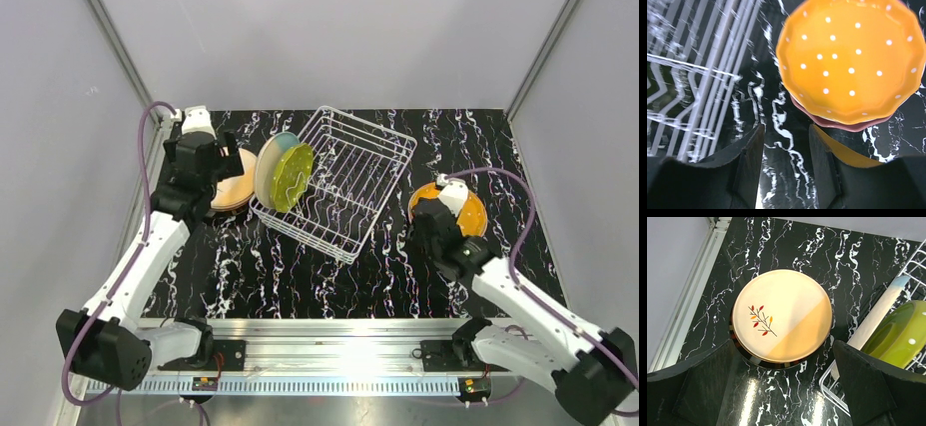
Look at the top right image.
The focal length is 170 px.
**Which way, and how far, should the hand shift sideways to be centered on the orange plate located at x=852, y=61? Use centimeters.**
For the orange plate located at x=852, y=61: 9 cm to the right.

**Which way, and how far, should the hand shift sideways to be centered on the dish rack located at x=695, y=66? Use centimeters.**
For the dish rack located at x=695, y=66: 17 cm to the left.

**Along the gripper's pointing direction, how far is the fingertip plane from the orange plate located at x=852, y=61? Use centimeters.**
The orange plate located at x=852, y=61 is 12 cm ahead.

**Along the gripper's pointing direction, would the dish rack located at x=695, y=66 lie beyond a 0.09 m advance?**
Yes

